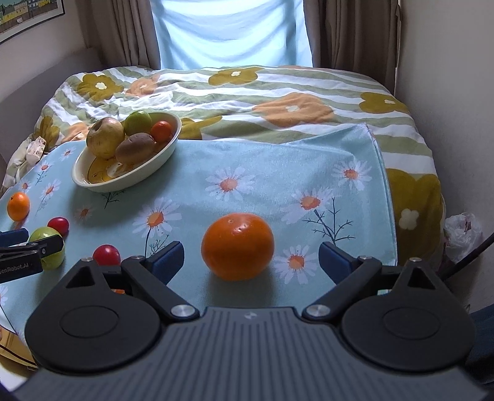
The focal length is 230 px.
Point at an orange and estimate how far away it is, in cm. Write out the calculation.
Position in the image: (237, 247)
Endpoints: (201, 246), (274, 246)
Size in pixels = 274 - 201 = 73 px
Actual size ~ 5.3 cm
Depth = focal length * actual size / size in pixels = 230 * 5.3 / 73 = 16.7 cm
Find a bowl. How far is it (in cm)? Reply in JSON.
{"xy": [86, 158], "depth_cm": 33.2}
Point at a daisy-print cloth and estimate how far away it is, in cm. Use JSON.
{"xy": [318, 190], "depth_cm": 25.8}
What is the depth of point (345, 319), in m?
0.051
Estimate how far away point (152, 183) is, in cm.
29.6
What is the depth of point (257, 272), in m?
0.171
